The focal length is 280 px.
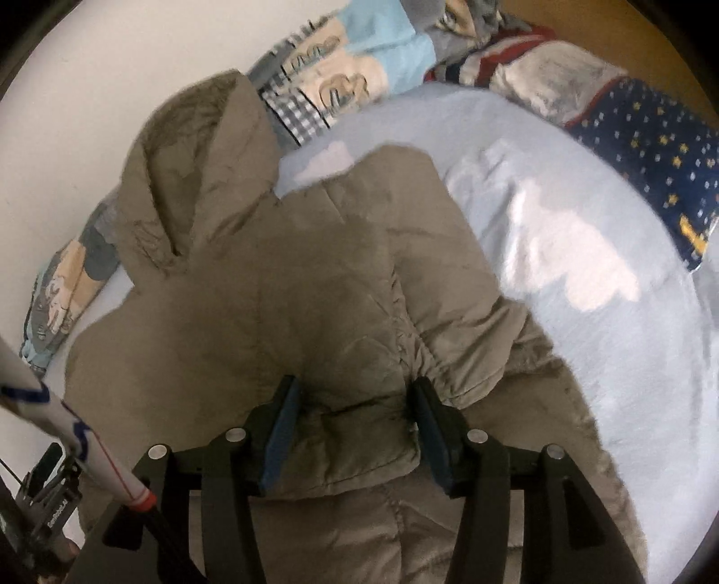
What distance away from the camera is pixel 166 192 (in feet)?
0.96

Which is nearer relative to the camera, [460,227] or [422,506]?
[422,506]

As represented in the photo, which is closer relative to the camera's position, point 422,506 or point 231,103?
point 422,506

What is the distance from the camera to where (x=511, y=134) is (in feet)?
0.86

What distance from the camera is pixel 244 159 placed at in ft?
0.87

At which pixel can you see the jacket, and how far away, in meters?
[292, 292], 0.134 meters

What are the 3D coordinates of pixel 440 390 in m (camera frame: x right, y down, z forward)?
(0.040, 0.037, 0.121)

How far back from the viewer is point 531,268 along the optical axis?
16.5cm

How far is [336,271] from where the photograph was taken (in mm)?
131

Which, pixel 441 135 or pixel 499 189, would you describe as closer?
pixel 499 189

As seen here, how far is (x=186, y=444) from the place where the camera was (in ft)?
0.35

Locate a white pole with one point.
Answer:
(59, 418)

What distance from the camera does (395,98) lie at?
39.9cm

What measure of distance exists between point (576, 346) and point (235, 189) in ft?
1.11

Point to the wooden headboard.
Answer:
(619, 27)

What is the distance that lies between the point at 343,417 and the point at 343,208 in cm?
12.9

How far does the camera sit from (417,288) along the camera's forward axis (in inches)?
5.44

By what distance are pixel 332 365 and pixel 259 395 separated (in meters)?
0.04

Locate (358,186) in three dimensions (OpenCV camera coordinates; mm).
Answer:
(2, -85, 177)

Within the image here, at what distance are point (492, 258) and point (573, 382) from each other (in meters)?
0.10
